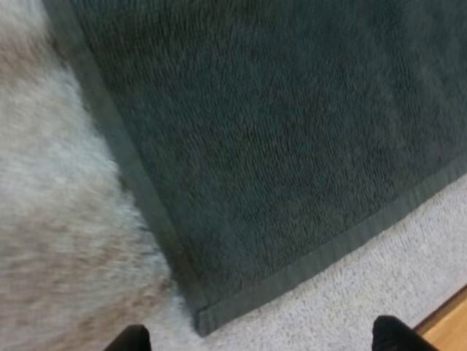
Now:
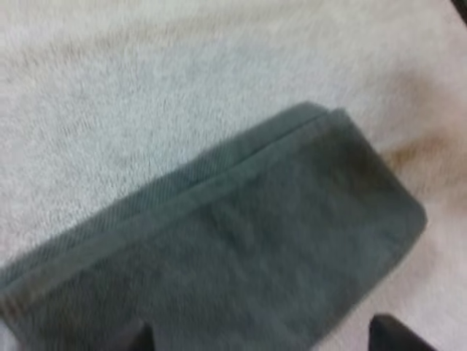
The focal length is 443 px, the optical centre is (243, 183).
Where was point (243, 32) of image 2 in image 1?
out of view
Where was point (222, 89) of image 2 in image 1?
out of view
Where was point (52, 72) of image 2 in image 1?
out of view
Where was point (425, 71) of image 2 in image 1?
out of view
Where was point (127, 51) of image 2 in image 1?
out of view
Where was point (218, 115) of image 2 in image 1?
out of view
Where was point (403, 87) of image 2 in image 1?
out of view
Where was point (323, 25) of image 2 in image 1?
out of view
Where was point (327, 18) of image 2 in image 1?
out of view
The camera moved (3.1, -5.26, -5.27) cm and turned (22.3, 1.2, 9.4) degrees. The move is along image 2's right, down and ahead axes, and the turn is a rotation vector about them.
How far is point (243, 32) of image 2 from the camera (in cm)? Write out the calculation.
Match in image 1: out of view, so can't triangulate
Estimated depth: about 31.5 cm
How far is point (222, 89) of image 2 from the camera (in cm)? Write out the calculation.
Match in image 1: out of view, so can't triangulate
Estimated depth: about 29.3 cm
